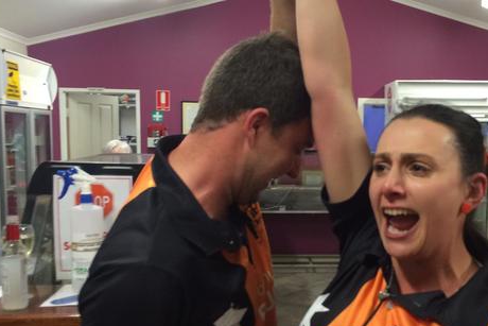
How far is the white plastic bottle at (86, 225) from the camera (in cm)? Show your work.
Opposite edges: (77, 173), (77, 293)
True size ~ 33.0 cm
Size in the image = 293 - 173 = 120 px
Focal length ~ 540 px
Distance from the camera = focal length * true size / size in the image = 540 * 33.0 / 120 = 148.5 cm
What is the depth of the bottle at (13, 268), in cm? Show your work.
Opposite edges: (13, 215), (15, 310)
True size ~ 25.6 cm
Size in the image = sqrt((15 - 13)**2 + (310 - 215)**2) = 95 px
Distance from the camera = focal length * true size / size in the image = 540 * 25.6 / 95 = 145.5 cm
